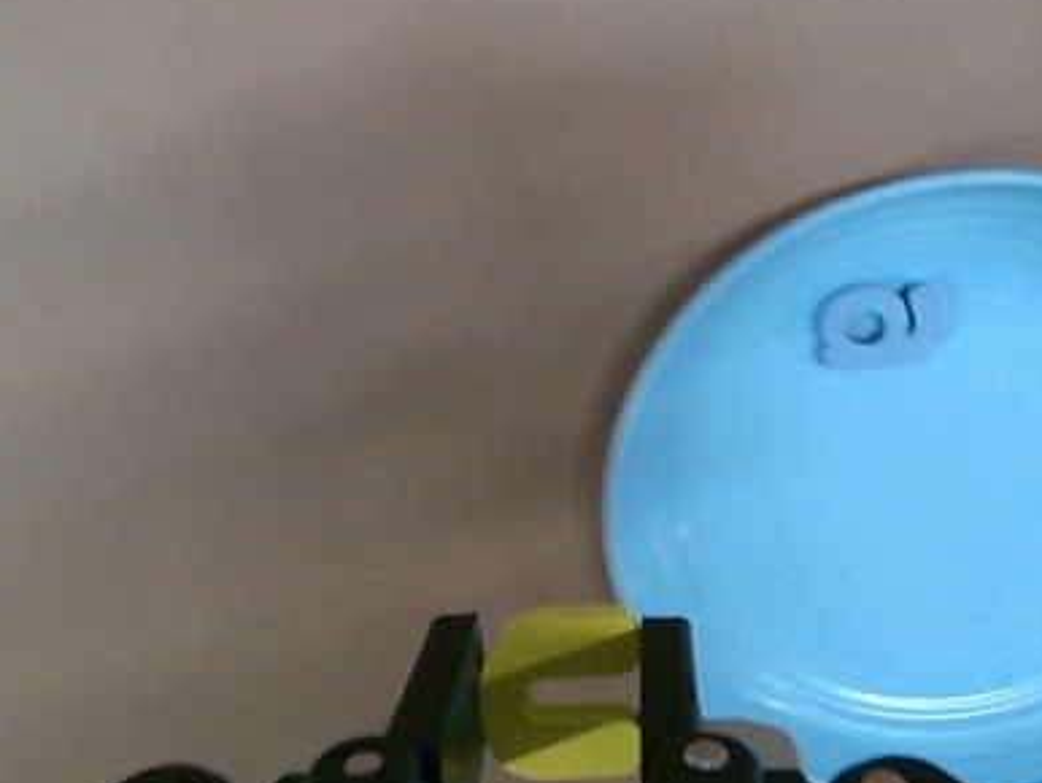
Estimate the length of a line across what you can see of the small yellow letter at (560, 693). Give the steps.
Actual size ≈ 2.4 cm
Edge pixels: (560, 608), (560, 778)
Size in the image = 778 - 608 = 170 px
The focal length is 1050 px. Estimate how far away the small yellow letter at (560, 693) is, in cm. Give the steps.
Distance = focal length × actual size / size in the image = 1050 × 2.4 / 170 = 14.8 cm
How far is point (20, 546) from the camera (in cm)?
33.7
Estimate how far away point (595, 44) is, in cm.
28.2
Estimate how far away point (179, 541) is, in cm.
33.3
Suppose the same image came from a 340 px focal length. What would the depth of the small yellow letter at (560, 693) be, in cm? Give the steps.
Distance = focal length × actual size / size in the image = 340 × 2.4 / 170 = 4.8 cm
